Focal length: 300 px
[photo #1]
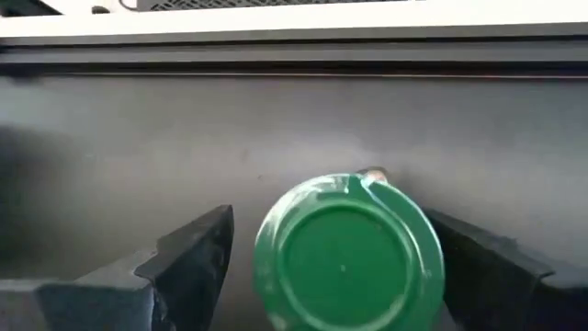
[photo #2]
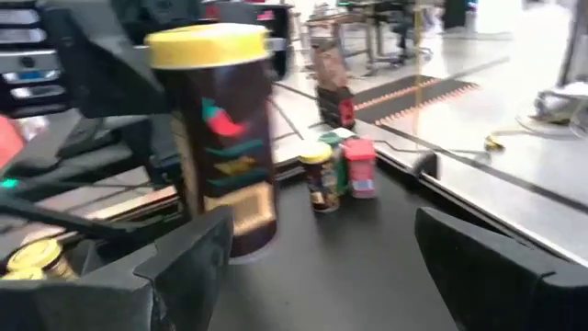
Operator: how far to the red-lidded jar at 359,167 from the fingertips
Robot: Around 0.404 m to the red-lidded jar at 359,167.
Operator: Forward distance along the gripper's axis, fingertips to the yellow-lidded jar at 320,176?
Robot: I'd say 0.356 m.
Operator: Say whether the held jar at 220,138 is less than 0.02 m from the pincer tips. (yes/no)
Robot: No
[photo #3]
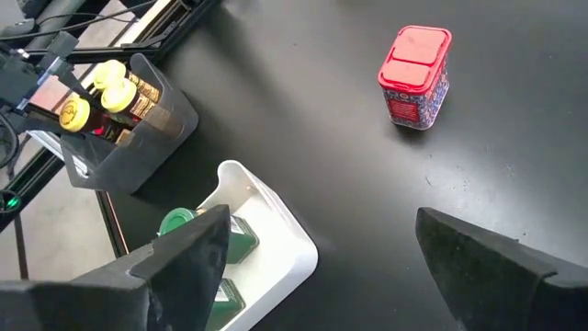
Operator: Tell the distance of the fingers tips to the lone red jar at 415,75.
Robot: About 0.204 m straight-line.
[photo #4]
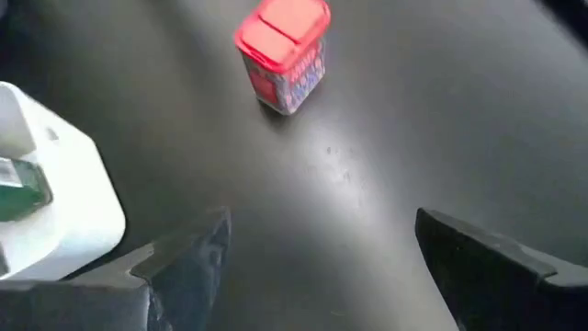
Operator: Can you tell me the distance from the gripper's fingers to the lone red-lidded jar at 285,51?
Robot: The fingertips are 0.146 m from the lone red-lidded jar at 285,51.
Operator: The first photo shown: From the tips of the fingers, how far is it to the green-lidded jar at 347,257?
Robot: My estimate: 0.039 m.
